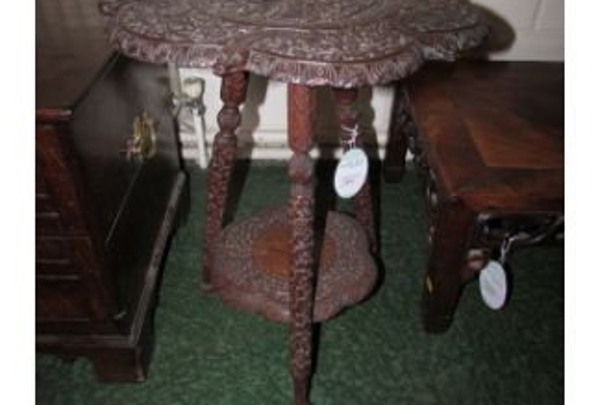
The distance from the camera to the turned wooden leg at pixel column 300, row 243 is 90.3 cm.
